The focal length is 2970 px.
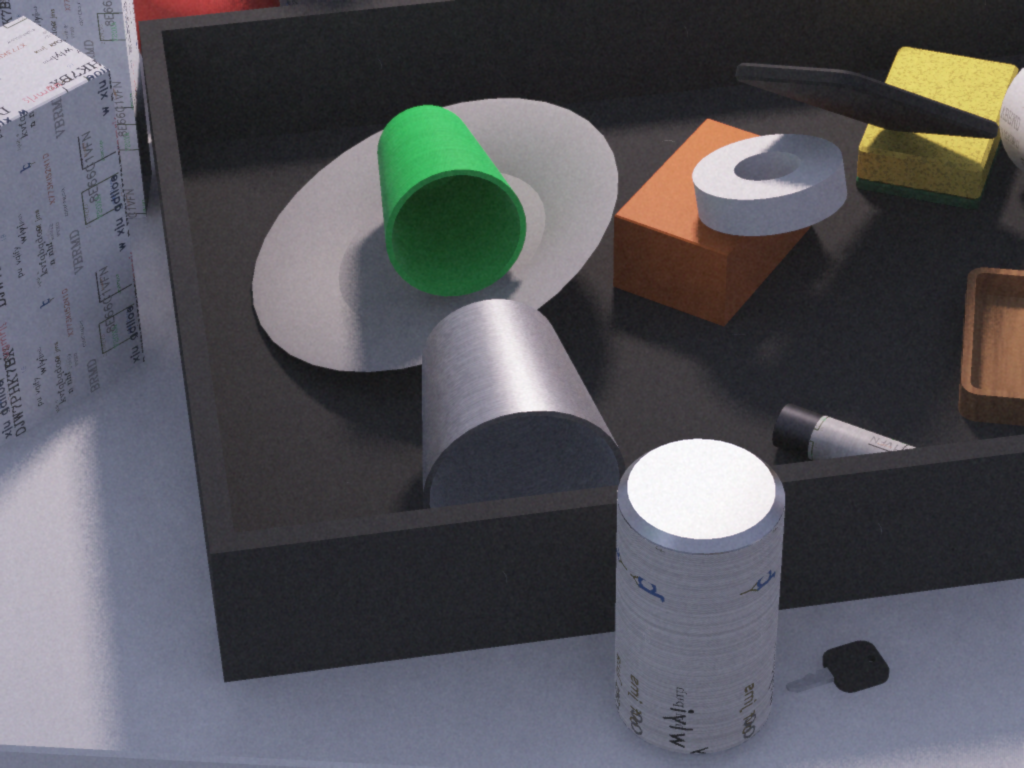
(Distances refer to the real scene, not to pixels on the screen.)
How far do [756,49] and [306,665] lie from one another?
1.587 feet

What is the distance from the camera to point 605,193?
1415 millimetres

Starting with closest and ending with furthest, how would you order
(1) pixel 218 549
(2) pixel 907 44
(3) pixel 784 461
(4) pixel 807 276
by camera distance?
(1) pixel 218 549, (3) pixel 784 461, (4) pixel 807 276, (2) pixel 907 44

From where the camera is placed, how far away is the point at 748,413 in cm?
138.5

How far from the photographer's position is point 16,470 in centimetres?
136.6

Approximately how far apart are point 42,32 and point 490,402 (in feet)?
0.892

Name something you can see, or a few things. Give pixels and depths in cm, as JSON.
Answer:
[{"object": "key", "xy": [847, 669], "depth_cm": 125.7}, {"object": "plate", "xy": [351, 275], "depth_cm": 145.7}]

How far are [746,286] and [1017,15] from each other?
0.264 meters

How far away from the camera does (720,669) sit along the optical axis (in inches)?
46.82

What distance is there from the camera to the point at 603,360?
55.75 inches

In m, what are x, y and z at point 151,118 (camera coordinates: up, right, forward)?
(0.129, -0.176, 1.448)

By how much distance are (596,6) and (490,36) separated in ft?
0.187

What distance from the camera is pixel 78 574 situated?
131.3cm

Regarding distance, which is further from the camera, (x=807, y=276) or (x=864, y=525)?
(x=807, y=276)

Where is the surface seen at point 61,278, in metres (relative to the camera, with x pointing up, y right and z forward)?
(0.048, -0.205, 1.355)

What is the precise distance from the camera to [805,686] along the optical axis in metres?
1.251

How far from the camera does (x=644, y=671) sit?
1.201 m

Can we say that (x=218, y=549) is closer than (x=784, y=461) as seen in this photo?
Yes
